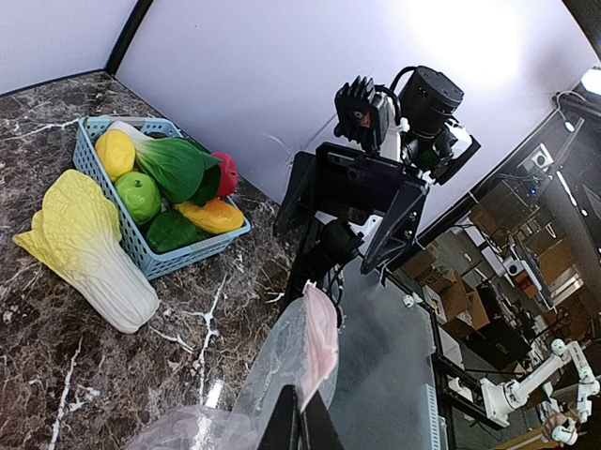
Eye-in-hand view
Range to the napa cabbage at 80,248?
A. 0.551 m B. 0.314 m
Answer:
B. 0.314 m
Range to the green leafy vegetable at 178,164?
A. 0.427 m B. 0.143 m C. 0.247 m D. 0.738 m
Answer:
A. 0.427 m
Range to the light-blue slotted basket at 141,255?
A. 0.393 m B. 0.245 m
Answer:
A. 0.393 m
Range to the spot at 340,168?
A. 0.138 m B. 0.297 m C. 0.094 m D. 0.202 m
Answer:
B. 0.297 m
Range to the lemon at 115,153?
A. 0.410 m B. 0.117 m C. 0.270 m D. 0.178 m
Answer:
A. 0.410 m
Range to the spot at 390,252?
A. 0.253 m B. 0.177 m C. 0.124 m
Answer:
A. 0.253 m
